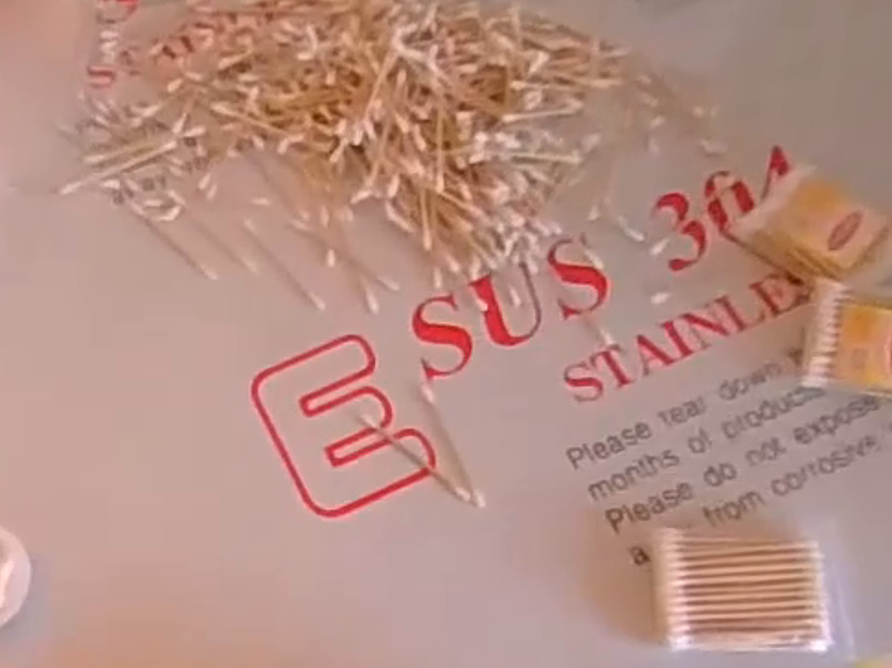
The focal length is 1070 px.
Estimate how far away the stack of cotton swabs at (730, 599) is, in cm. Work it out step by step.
Edges: (654, 590), (829, 594)
Physical span ≈ 8.0 cm
Span in the image = √((829 − 654)² + (594 − 590)²) = 175 px
Depth = focal length × physical span ÷ span in the image = 1070 × 8.0 ÷ 175 = 48.9 cm
